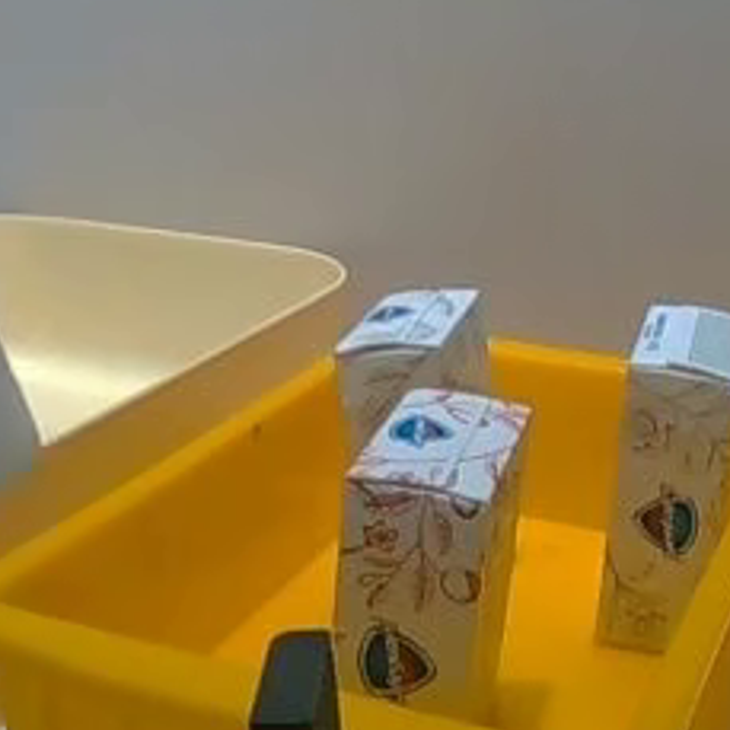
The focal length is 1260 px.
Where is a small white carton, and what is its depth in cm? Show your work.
Location: (690, 365)
Endpoints: (651, 648), (696, 310)
Size in pixels = sqrt((696 - 651)**2 + (648 - 310)**2) = 341 px
Actual size ~ 10.9 cm
Distance from the camera = focal length * actual size / size in pixels = 1260 * 10.9 / 341 = 40.3 cm
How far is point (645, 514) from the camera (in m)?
0.387
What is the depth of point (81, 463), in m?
0.381
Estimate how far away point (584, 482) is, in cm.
48.2
